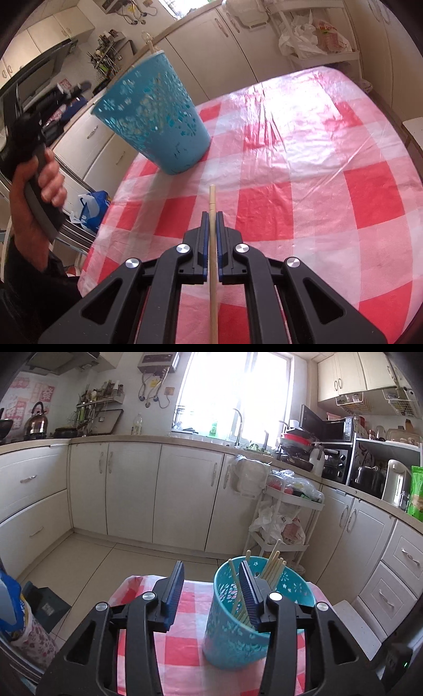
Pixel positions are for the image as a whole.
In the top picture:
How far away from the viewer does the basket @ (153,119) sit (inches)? 6.9
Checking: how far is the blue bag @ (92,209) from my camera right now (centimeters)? 63.8
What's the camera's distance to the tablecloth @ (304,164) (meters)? 0.145
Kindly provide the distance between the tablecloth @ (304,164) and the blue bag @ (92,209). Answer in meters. 0.863
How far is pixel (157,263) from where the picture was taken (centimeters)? 6.6
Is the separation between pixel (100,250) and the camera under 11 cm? nope
